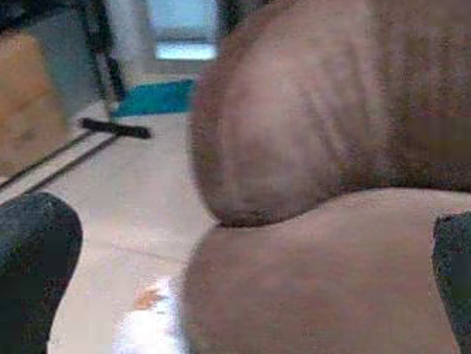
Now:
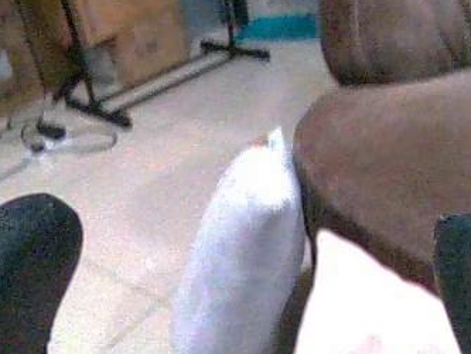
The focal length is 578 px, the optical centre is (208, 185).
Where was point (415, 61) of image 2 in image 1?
[288, 200]
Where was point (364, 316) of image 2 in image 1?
out of view
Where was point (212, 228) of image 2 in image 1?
out of view
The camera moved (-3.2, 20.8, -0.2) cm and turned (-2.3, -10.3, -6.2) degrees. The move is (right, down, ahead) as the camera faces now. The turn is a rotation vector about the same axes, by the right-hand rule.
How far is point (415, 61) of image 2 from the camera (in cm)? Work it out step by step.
Same point in image 1: (288, 200)
Lens distortion: small
With the camera's turn undone = (288, 200) rotated by (2.3, 10.3, 6.2) degrees = (397, 192)
Disparity in y = 192 - 61 = 131 px
Pixels from centre = 192 - 185 = 7 px
Depth = (focal length * move down - pixels from centre * move ahead) / disparity = (578 * 20.8 - 7 * (-0.2)) / 131 = (12022.4 - (-1.4)) / 131 = 12023.8 / 131 = 91.8 cm
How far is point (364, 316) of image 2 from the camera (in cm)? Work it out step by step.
Same point in image 1: out of view, so can't triangulate
Depth ≈ 62.0 cm
